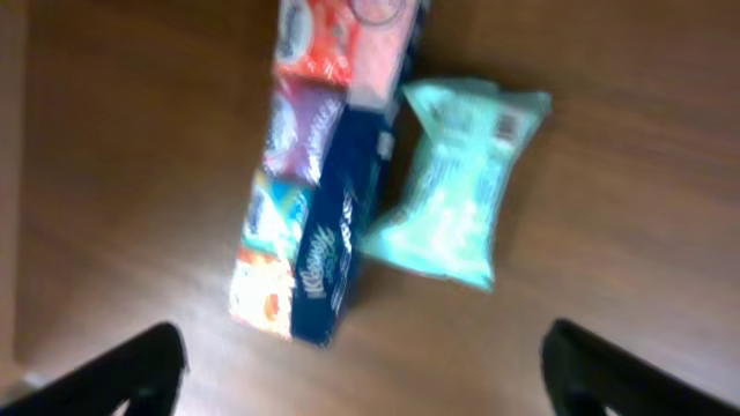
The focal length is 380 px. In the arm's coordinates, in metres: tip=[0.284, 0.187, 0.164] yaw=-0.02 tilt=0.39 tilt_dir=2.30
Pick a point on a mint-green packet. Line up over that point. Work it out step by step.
Mint-green packet: at (433, 237)
Spot straight below the gripper: (429, 228)
Gap right in the image ≈ 0.002 m
Gap up in the image ≈ -0.006 m
Image right, in the arm's axes = (cos(yaw), sin(yaw)) = (cos(-0.02), sin(-0.02)) = (1.000, -0.020)
Image up, in the arm's axes = (-sin(yaw), cos(yaw)) = (0.020, 1.000)
Move = gap right * image right + gap up * image up = 0.002 * (1.000, -0.020) + (-0.006) * (0.020, 1.000) = (0.002, -0.006) m
New position = tip + move = (0.284, 0.187) + (0.002, -0.006) = (0.286, 0.181) m
Distance to move = sqrt(0.002^2 + (-0.006)^2) = 0.006 m
Lined up before the move (within 0.02 m)? 0.006 < 0.02, so yes
